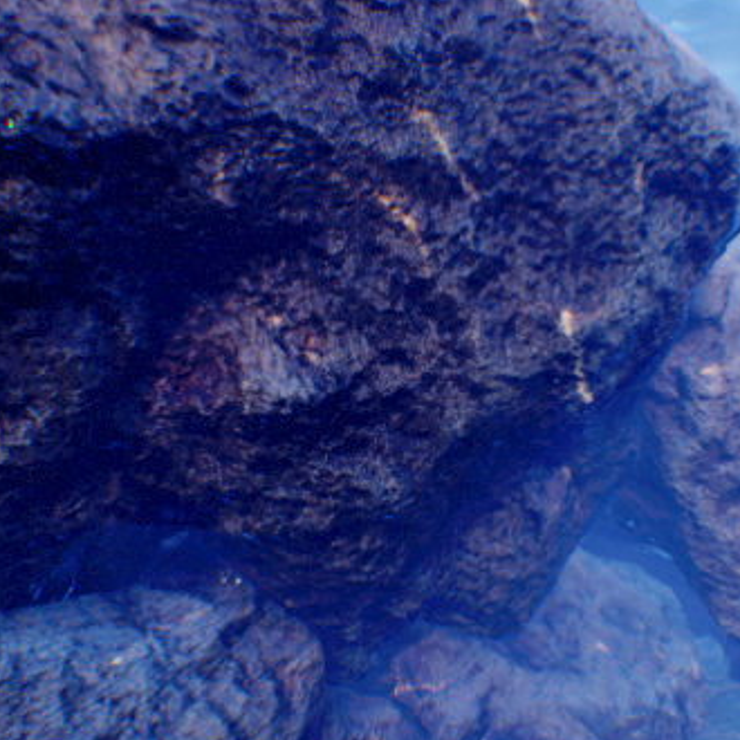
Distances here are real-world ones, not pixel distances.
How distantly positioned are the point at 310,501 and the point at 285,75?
2.41m

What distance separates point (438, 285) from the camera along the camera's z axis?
14.4 ft

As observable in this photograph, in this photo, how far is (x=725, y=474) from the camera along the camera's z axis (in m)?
6.91

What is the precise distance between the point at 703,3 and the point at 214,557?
20.5m

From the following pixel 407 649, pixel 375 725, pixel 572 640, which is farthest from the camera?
pixel 572 640

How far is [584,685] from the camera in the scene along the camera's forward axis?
7788mm

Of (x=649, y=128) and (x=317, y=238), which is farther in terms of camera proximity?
(x=649, y=128)

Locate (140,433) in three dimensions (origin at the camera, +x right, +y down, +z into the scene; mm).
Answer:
(-1286, 373, 4043)

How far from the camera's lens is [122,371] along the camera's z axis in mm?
3798

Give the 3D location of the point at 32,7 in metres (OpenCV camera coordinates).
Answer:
(-1.44, -1.54, 3.21)

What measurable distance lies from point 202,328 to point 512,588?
393 cm

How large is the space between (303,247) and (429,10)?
57.0 inches

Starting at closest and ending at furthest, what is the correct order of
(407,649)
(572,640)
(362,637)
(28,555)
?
(28,555) < (362,637) < (407,649) < (572,640)

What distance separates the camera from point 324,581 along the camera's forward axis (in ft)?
16.8

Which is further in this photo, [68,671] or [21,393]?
[68,671]

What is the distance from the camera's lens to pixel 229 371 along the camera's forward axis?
4.09 metres

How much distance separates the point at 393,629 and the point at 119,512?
9.40ft

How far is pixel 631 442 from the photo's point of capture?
7.65 m

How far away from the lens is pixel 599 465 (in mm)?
7303

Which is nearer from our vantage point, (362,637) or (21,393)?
(21,393)

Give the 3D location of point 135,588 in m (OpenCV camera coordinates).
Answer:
(-1.71, 1.61, 5.20)

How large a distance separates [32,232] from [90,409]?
0.95 metres

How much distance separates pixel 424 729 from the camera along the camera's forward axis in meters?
6.98
